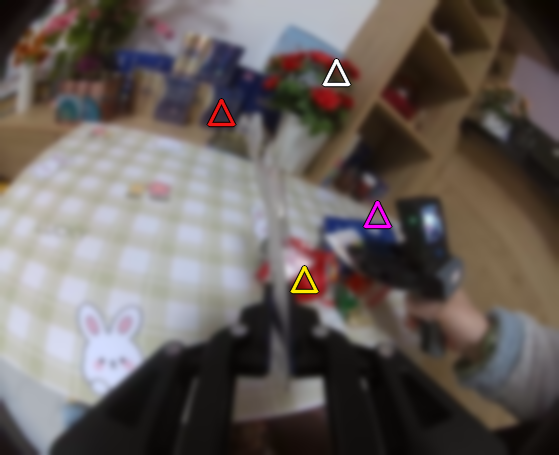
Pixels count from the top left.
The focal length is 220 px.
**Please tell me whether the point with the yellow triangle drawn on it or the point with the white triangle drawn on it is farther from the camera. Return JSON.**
{"estimate": "point with the white triangle drawn on it"}

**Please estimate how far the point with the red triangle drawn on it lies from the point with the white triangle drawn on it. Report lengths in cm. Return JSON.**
{"estimate_cm": 41.6}

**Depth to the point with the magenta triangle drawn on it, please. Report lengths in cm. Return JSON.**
{"estimate_cm": 76.9}

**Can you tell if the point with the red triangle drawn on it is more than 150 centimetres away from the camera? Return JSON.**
{"estimate": false}

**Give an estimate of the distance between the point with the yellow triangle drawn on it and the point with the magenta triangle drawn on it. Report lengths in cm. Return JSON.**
{"estimate_cm": 62.6}

